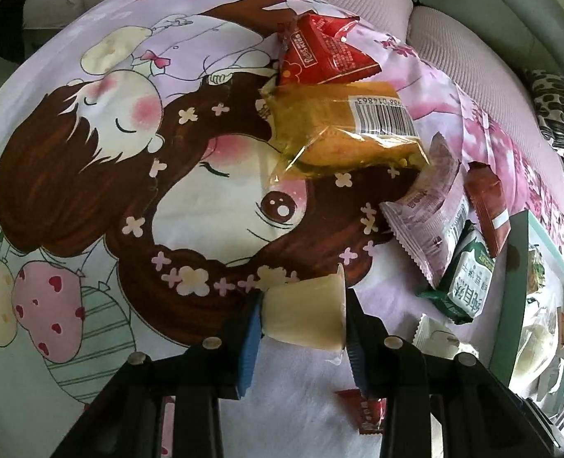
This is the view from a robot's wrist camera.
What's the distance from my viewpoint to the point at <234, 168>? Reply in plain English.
I'd estimate 13.8cm.

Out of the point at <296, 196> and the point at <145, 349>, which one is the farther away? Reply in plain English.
The point at <296, 196> is the farther one.

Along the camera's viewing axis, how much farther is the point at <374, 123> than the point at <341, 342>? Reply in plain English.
2.1cm farther.

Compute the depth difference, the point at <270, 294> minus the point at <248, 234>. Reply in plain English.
-2.1cm.

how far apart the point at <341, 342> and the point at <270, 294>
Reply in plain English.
That's roughly 3.8cm.

